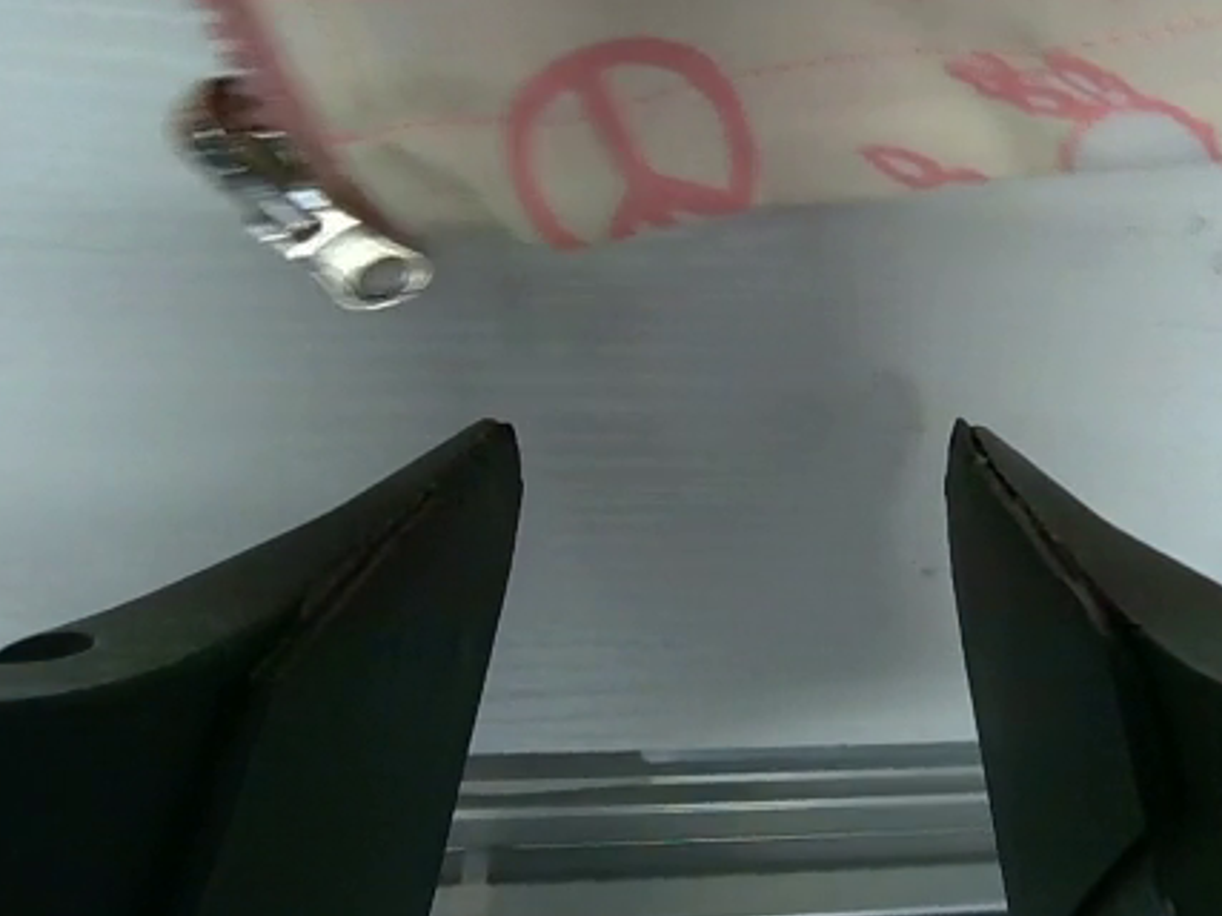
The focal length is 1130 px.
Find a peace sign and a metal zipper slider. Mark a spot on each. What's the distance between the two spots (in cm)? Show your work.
Peace sign: pixel (659, 198), depth ~ 14.5 cm
Metal zipper slider: pixel (367, 270), depth ~ 14.2 cm
Offset in the image plane ~ 3.8 cm
Depth offset = 14.5 - 14.2 = 0.3 cm
Total distance = sqrt(offset in the image plane**2 + depth offset**2) = sqrt(3.8**2 + 0.3**2) = 3.8 cm
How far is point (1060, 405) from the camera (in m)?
0.170
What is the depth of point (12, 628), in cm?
16.5
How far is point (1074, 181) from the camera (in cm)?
15.2
